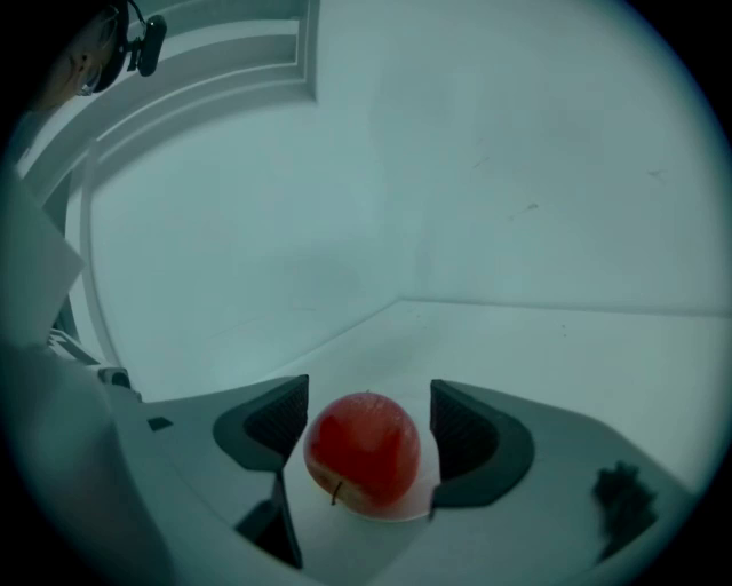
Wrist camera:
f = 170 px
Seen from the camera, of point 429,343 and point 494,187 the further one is point 429,343.
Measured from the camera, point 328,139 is 0.42 metres away.
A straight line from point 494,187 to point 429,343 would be 0.29 metres long.
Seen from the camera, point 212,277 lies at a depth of 0.35 metres.
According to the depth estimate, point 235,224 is 0.37 metres from the camera.
